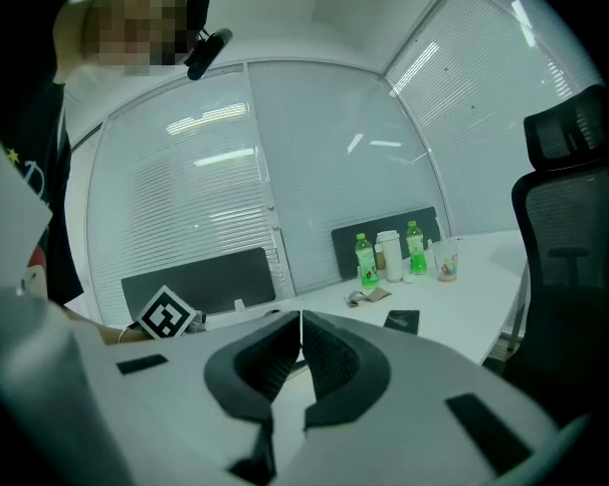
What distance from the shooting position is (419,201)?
2.808 feet

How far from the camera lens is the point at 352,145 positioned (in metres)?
0.771

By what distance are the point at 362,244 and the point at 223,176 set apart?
68.7 cm

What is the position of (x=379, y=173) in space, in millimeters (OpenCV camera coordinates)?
(444, -410, 797)

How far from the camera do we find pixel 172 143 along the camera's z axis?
57.4 centimetres

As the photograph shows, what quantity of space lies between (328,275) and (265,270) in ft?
0.957

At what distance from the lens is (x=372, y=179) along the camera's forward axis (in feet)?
2.571

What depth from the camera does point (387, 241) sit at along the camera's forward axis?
52.0cm

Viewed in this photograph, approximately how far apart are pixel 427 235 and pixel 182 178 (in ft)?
4.638

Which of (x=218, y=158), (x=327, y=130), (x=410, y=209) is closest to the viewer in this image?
(x=218, y=158)

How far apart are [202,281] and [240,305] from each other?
0.637ft

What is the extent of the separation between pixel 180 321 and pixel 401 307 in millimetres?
474

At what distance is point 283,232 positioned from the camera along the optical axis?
0.674 metres

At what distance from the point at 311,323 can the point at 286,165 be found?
2.442ft

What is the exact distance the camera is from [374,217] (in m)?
0.774

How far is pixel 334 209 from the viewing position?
72.9cm

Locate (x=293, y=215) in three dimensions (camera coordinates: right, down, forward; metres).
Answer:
(-0.048, -0.127, 0.686)

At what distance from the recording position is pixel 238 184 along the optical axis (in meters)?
0.645

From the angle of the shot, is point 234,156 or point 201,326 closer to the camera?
point 201,326

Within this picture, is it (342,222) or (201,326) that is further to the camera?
(342,222)

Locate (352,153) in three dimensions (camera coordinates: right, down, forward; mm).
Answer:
(274, -511, 767)

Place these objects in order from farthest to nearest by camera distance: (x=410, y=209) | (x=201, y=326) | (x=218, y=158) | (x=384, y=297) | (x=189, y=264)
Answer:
(x=410, y=209)
(x=218, y=158)
(x=189, y=264)
(x=384, y=297)
(x=201, y=326)
